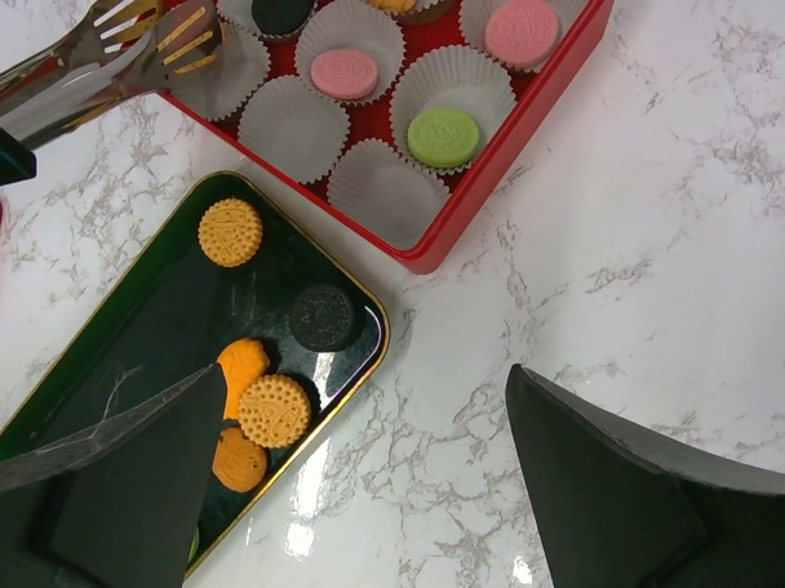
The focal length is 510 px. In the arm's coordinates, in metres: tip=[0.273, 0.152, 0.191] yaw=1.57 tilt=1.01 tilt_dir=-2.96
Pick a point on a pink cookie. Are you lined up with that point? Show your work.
Pink cookie: pixel (344, 74)
Where the gripper would land if lowered vertically: (441, 375)
Offset right in the picture ≈ -0.055 m
Offset up in the picture ≈ 0.196 m
Picture right, in the arm's axes = (cos(yaw), sin(yaw)) = (cos(1.57), sin(1.57)) = (0.001, 1.000)
Picture up, in the arm's axes = (-sin(yaw), cos(yaw)) = (-1.000, 0.001)
Move = offset right × picture right + offset up × picture up = -0.055 × (0.001, 1.000) + 0.196 × (-1.000, 0.001) = (-0.196, -0.055) m
Target = tip + move = (0.273, 0.152) + (-0.196, -0.055) = (0.077, 0.097) m
Length of the move = √((-0.196)² + (-0.055)²) = 0.204 m
Lined up (within 0.02 m)? 0.204 ≥ 0.02, so no
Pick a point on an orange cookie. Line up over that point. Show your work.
Orange cookie: pixel (275, 409)
Where the gripper would land if lowered vertically: (441, 375)
Offset right in the picture ≈ -0.104 m
Offset up in the picture ≈ -0.022 m
Picture right, in the arm's axes = (cos(yaw), sin(yaw)) = (cos(1.57), sin(1.57)) = (0.001, 1.000)
Picture up, in the arm's axes = (-sin(yaw), cos(yaw)) = (-1.000, 0.001)
Move = offset right × picture right + offset up × picture up = -0.104 × (0.001, 1.000) + (-0.022) × (-1.000, 0.001) = (0.022, -0.104) m
Target = tip + move = (0.273, 0.152) + (0.022, -0.104) = (0.295, 0.048) m
Length of the move = √(0.022² + (-0.104)²) = 0.106 m
Lined up already (within 0.02 m)? 0.106 ≥ 0.02, so no
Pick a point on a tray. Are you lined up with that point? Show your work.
Tray: pixel (178, 308)
Where the gripper would land if lowered vertically: (441, 375)
Offset right in the picture ≈ -0.190 m
Offset up in the picture ≈ 0.048 m
Picture right, in the arm's axes = (cos(yaw), sin(yaw)) = (cos(1.57), sin(1.57)) = (0.001, 1.000)
Picture up, in the arm's axes = (-sin(yaw), cos(yaw)) = (-1.000, 0.001)
Move = offset right × picture right + offset up × picture up = -0.190 × (0.001, 1.000) + 0.048 × (-1.000, 0.001) = (-0.048, -0.190) m
Target = tip + move = (0.273, 0.152) + (-0.048, -0.190) = (0.225, -0.038) m
Length of the move = √((-0.048)² + (-0.190)²) = 0.196 m
Lined up (within 0.02 m)? 0.196 ≥ 0.02, so no
